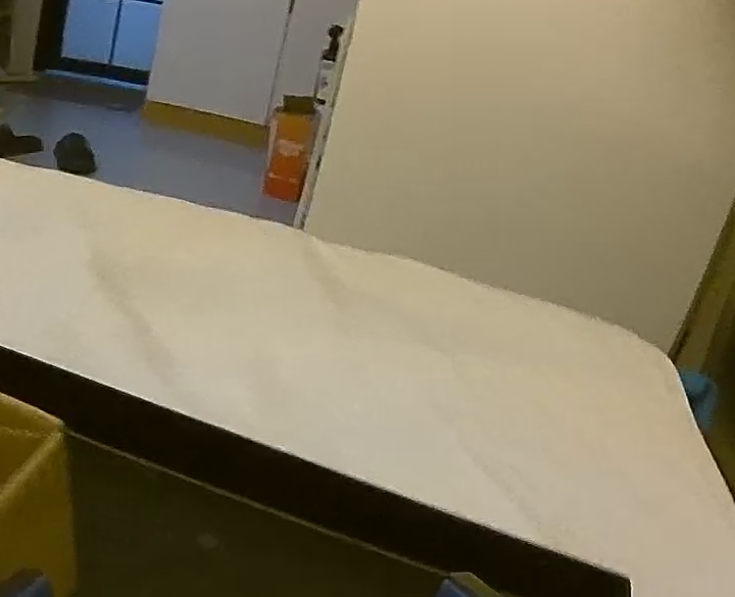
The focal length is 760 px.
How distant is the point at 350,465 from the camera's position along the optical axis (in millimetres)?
400

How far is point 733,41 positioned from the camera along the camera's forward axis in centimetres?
140.0

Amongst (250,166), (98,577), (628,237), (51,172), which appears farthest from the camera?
(250,166)

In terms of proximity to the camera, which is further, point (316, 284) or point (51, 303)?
point (316, 284)

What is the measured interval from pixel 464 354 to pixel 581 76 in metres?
1.099

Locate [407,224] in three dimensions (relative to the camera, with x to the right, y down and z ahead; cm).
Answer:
(8.8, -16.0, 162.8)

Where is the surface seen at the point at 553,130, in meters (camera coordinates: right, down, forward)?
(0.389, -0.351, 1.522)

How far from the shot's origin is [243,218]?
2.305ft

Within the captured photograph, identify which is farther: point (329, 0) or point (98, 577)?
point (329, 0)

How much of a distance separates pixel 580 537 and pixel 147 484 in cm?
23.4

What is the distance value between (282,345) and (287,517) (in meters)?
0.182

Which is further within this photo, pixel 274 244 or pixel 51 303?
pixel 274 244

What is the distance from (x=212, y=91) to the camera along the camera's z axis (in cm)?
268.2

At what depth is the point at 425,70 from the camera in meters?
1.501

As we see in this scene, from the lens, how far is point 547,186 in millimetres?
1568

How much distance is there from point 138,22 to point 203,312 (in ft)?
9.490

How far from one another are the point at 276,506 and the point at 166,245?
0.327m

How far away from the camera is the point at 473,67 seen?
4.885 feet

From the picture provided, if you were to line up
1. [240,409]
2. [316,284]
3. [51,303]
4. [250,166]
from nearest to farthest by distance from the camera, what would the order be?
[240,409] → [51,303] → [316,284] → [250,166]

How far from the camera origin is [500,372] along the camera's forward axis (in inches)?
21.71

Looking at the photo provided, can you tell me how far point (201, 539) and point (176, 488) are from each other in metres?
0.032

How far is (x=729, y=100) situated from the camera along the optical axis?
4.768 feet

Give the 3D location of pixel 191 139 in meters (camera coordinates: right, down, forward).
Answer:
(-0.599, -0.566, 2.579)
